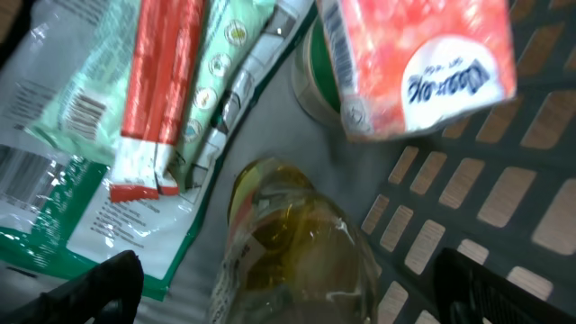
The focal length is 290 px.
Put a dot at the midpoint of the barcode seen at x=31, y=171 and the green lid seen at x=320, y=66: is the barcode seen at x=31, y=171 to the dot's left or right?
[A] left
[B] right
A
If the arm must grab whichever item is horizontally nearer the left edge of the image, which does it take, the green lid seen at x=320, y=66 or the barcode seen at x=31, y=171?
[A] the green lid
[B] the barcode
B
